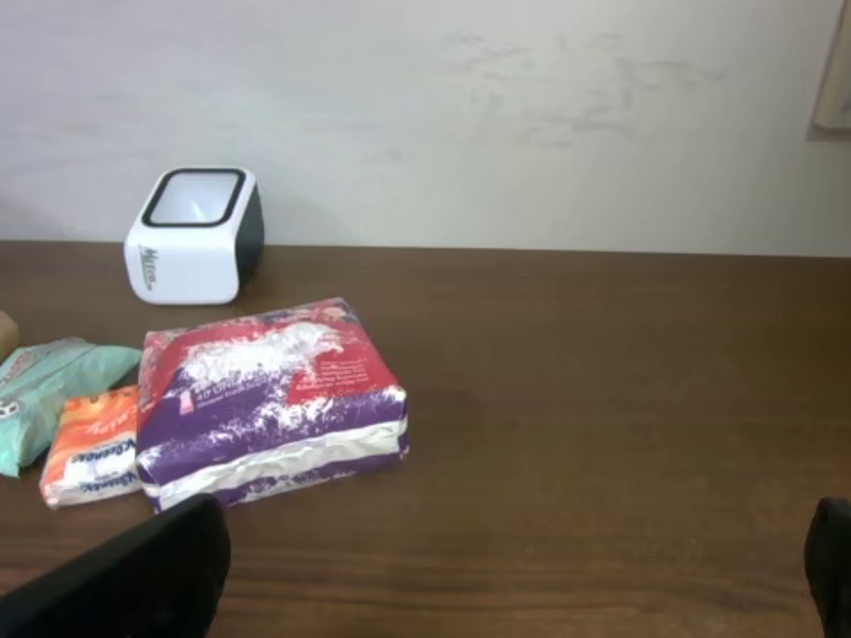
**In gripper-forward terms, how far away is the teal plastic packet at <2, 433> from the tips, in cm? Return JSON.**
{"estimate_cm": 17.4}

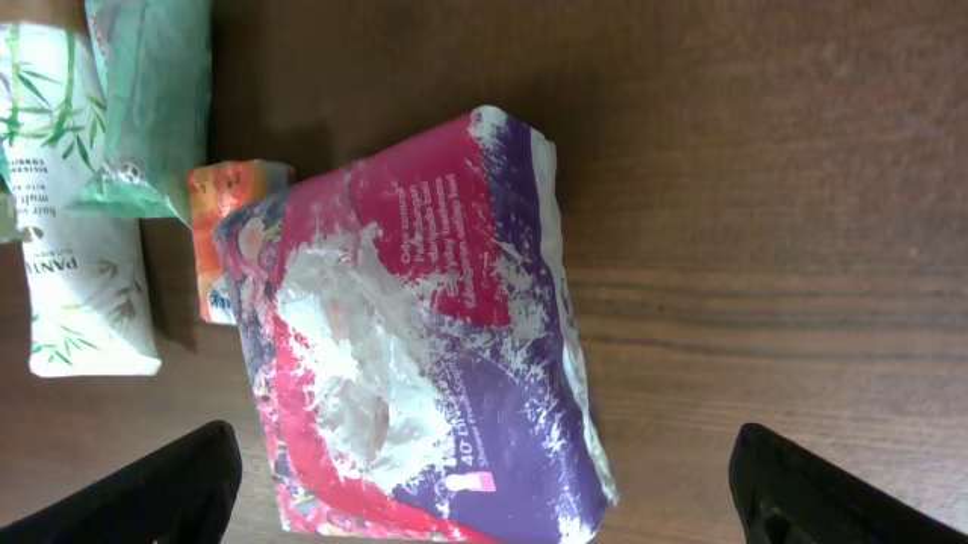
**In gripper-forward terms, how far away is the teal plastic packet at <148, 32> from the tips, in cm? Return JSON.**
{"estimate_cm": 17.0}

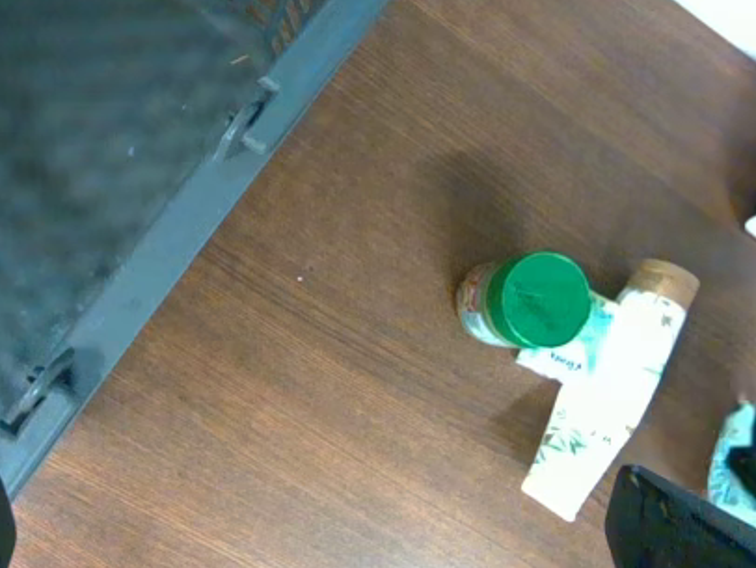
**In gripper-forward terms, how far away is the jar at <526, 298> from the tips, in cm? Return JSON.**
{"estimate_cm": 29.1}

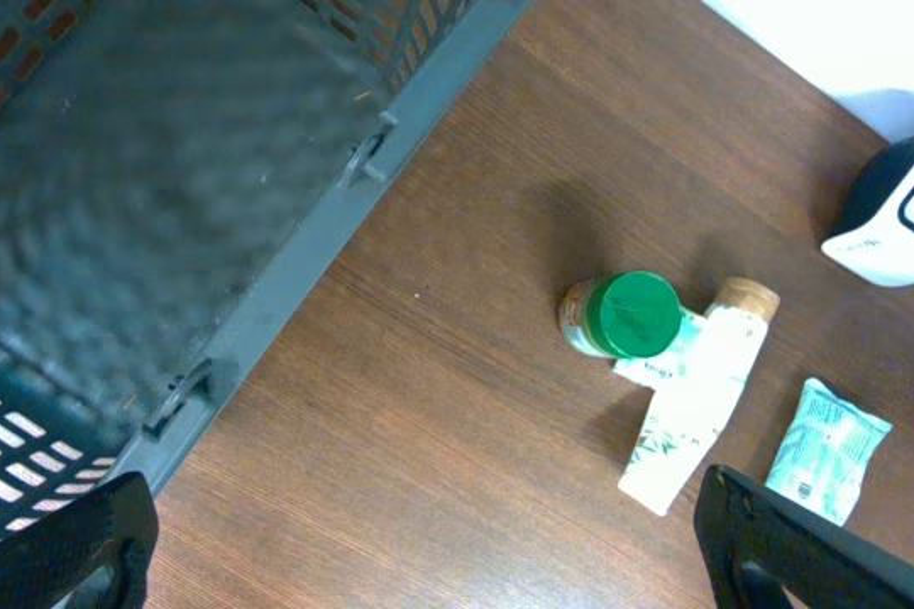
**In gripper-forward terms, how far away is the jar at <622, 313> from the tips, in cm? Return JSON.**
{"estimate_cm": 29.2}

